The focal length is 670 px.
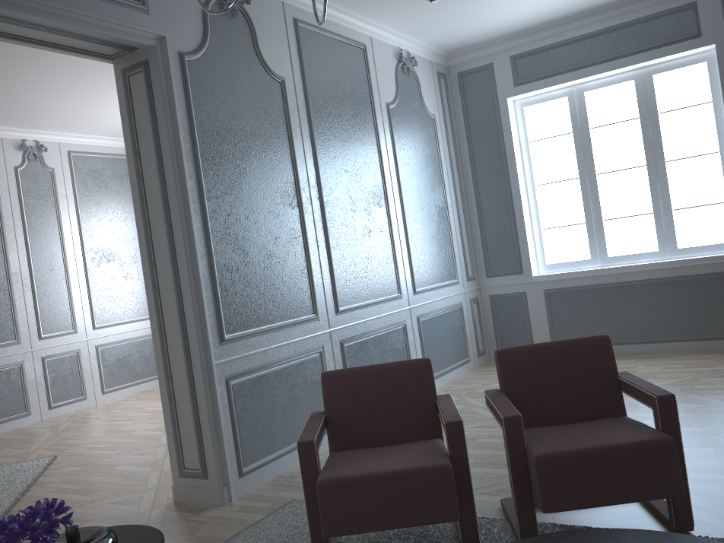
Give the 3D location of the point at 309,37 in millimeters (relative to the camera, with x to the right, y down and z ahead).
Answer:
(-333, -1473, 4222)

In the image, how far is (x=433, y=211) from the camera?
17.8 ft

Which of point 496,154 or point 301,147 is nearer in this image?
point 301,147

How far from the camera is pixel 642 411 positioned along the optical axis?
3744 mm

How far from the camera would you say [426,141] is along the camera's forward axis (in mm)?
5476

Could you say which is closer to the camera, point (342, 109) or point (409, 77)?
point (342, 109)

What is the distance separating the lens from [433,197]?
5464 mm

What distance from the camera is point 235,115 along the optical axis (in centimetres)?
356

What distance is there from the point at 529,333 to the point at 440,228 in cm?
124

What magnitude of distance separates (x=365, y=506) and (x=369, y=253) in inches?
99.3

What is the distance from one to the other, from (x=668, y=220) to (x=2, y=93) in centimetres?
534

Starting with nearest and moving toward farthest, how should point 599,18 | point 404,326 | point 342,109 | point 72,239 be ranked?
point 342,109 < point 404,326 < point 599,18 < point 72,239

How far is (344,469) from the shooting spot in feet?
7.43

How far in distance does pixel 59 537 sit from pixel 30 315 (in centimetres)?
511

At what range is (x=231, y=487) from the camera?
10.6 feet

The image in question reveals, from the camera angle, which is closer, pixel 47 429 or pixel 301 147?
pixel 301 147

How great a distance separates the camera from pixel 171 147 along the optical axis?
317 centimetres

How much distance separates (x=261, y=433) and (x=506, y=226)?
3.23 metres

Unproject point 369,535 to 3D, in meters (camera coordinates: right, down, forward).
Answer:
(0.03, 1.00, 2.57)

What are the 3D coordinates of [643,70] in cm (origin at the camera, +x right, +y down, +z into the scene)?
(224, -160, 534)

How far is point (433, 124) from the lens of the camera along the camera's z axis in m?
5.62

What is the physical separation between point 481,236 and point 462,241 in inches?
9.8

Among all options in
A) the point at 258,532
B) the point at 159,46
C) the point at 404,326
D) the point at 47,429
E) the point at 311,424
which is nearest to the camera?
the point at 311,424
